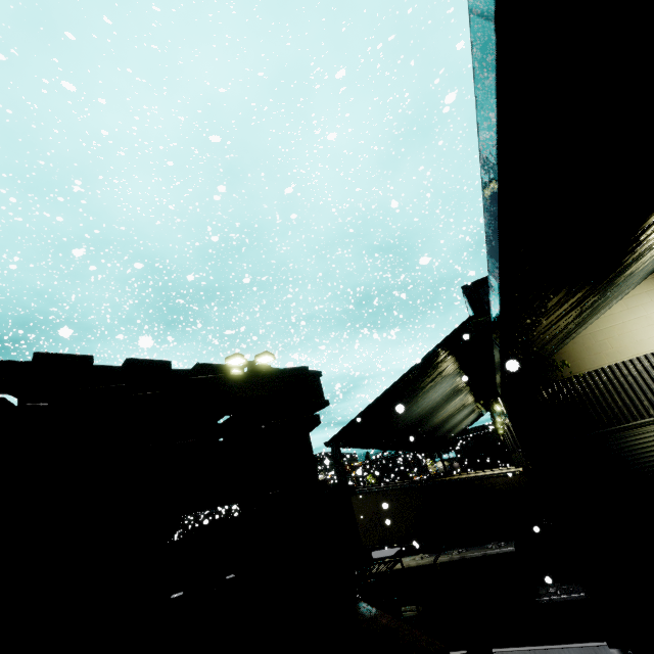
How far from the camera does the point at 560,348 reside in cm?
939

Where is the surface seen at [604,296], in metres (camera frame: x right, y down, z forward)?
(6.24, -0.68, 7.35)

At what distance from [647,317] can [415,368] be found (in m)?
6.36

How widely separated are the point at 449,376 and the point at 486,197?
1267 cm

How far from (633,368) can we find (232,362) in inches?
527

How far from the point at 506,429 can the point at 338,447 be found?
11612 mm

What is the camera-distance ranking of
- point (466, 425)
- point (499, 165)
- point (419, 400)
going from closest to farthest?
point (499, 165), point (419, 400), point (466, 425)

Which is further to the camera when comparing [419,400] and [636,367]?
[419,400]

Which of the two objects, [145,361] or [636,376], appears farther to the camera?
[636,376]

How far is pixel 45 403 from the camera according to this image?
109cm

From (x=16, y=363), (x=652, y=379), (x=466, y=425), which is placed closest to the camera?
(x=16, y=363)

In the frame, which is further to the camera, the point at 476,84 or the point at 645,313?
the point at 645,313

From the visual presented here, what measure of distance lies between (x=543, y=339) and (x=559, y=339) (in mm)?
1767

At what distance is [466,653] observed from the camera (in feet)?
24.8

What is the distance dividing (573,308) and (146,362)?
737 cm

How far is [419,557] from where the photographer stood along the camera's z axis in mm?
8820

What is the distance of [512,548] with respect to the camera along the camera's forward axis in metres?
7.86

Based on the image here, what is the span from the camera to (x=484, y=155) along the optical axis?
6.94ft

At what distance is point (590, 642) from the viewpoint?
678cm

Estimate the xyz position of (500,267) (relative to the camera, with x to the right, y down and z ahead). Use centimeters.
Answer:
(168, -58, 318)

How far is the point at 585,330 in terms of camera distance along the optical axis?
945 cm

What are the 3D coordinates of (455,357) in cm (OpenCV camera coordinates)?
(493, 116, 1256)

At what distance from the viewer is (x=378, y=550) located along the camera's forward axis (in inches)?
853
